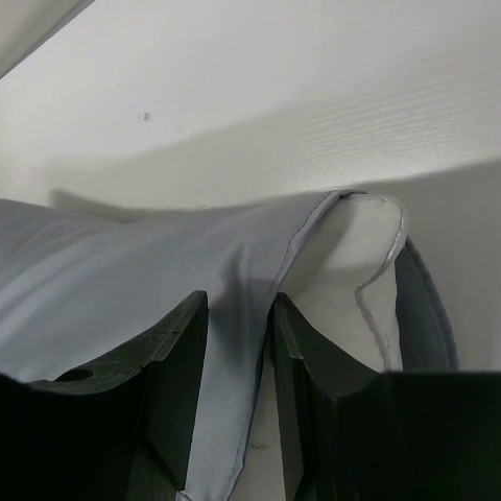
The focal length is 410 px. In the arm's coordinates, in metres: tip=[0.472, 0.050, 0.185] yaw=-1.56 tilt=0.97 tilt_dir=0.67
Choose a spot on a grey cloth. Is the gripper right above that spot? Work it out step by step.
Grey cloth: at (44, 287)
Where the gripper would land: (250, 296)
Offset right in the image ≈ -0.206 m
Offset up in the image ≈ -0.035 m (measured in the arm's xy plane; from this camera angle, the point appears above the landing spot)
Image right, in the arm's axes = (cos(yaw), sin(yaw)) = (cos(-1.56), sin(-1.56)) = (0.011, -1.000)
Image up, in the arm's axes = (-sin(yaw), cos(yaw)) = (1.000, 0.011)
Move = offset right * image right + offset up * image up = -0.206 * (0.011, -1.000) + (-0.035) * (1.000, 0.011) = (-0.037, 0.206) m
New position = tip + move = (0.472, 0.050) + (-0.037, 0.206) = (0.435, 0.256) m
Distance to move = sqrt((-0.037)^2 + 0.206^2) = 0.209 m
Lined up (within 0.02 m)? 0.209 >= 0.02, so no
